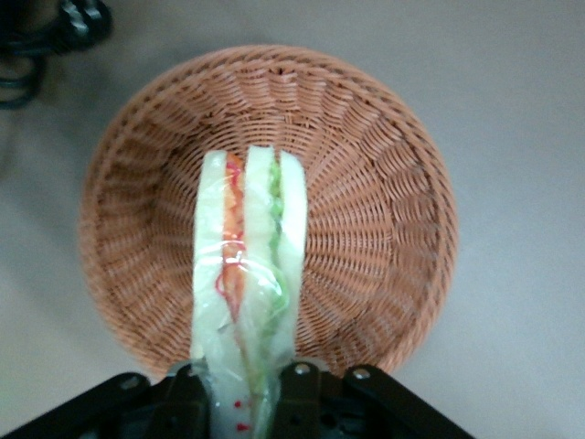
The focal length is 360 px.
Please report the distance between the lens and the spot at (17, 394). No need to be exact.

355 mm.

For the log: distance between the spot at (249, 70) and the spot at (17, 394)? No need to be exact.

387 mm.

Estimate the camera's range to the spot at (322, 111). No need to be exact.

275 mm.

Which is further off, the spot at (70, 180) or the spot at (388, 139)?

The spot at (70, 180).

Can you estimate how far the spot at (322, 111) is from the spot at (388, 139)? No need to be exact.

55 mm.

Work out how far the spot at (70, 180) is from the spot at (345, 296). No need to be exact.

267 mm.

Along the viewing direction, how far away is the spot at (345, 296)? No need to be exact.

312 mm.

